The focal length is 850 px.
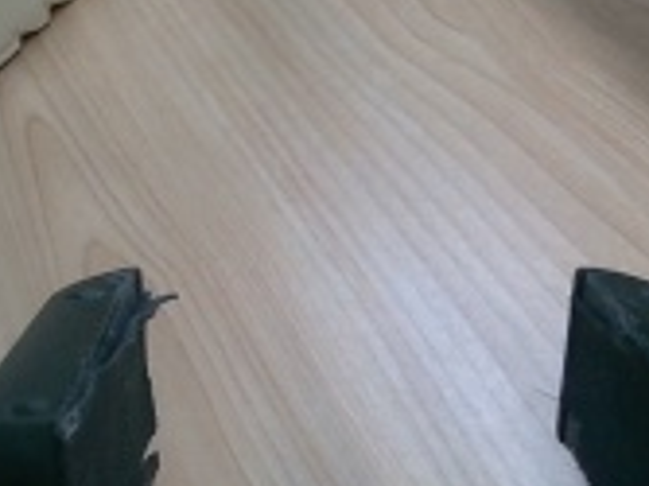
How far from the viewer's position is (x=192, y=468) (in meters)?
0.196

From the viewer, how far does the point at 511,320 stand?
0.208 m

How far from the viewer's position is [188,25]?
285 millimetres

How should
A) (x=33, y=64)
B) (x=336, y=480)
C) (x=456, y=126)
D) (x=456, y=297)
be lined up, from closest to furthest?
(x=336, y=480) → (x=456, y=297) → (x=456, y=126) → (x=33, y=64)

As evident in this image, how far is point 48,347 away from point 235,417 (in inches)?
5.02

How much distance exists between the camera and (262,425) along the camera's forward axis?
0.656 feet

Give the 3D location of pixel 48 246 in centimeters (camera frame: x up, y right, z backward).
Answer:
(-0.1, -7.9, -23.9)

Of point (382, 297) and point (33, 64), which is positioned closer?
point (382, 297)

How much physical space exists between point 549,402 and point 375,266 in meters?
0.056

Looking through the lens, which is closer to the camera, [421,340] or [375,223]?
[421,340]

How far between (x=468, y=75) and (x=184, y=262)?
3.97 inches

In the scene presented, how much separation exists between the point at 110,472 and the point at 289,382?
0.130 m

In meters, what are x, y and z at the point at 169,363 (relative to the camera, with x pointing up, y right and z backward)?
(-0.031, -0.040, -0.213)

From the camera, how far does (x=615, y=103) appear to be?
0.796 feet

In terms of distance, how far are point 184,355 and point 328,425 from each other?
0.138 ft

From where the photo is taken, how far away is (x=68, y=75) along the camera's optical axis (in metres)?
0.279

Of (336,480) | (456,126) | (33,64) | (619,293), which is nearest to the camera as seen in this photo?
(619,293)

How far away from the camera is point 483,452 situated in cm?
18.9

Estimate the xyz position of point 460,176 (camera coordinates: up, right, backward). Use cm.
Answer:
(1.8, 3.7, -23.5)

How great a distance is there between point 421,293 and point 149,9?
0.148 m

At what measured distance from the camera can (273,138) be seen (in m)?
0.252

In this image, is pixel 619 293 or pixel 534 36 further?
pixel 534 36

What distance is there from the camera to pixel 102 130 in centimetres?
26.3
